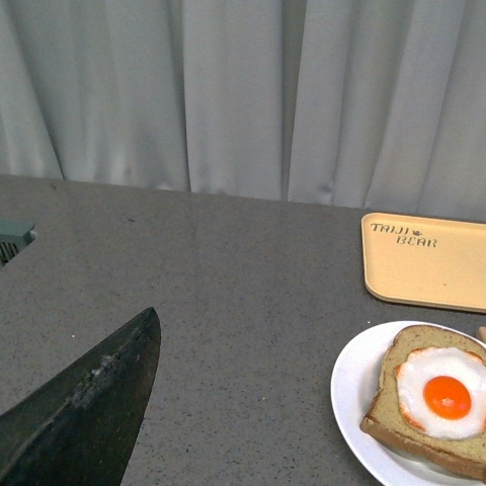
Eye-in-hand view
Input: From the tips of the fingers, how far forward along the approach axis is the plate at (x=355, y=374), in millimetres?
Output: 205 millimetres
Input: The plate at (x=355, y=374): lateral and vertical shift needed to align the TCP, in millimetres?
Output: 56 millimetres right, 240 millimetres down
